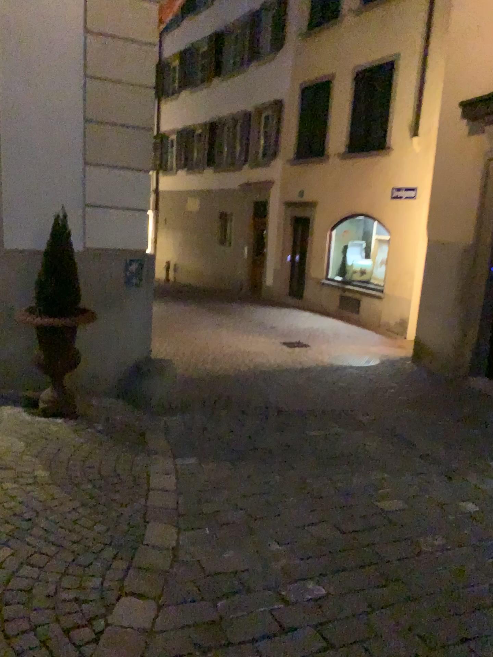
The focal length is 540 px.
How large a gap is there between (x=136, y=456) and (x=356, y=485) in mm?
1366

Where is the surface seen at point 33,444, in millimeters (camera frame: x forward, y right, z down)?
(3287, -1280, 741)

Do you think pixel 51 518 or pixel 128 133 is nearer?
pixel 51 518

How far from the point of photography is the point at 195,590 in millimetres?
2189

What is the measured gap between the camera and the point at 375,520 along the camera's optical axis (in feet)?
9.32

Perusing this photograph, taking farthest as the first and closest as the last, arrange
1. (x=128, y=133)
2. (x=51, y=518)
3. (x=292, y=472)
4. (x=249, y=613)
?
(x=128, y=133)
(x=292, y=472)
(x=51, y=518)
(x=249, y=613)

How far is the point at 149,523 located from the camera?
2.63m

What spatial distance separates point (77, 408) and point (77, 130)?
2094 mm

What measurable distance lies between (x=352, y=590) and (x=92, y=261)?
10.3ft

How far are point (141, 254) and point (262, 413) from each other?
1.68 meters

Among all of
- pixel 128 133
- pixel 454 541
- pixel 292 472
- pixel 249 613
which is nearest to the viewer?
pixel 249 613

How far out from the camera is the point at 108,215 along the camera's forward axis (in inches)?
172

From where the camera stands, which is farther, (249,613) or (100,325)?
(100,325)

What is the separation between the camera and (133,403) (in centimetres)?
447

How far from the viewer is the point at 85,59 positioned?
13.3 feet

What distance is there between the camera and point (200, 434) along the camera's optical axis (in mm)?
4012

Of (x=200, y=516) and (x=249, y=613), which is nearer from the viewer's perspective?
(x=249, y=613)

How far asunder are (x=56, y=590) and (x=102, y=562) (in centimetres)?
25

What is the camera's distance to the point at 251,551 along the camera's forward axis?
249cm

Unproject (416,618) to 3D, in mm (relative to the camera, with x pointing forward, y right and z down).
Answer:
(2102, 658, 1147)

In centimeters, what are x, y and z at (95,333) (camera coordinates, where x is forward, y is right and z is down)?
(450, -124, 10)

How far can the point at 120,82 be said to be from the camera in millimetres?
4180

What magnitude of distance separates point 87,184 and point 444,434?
3.42m
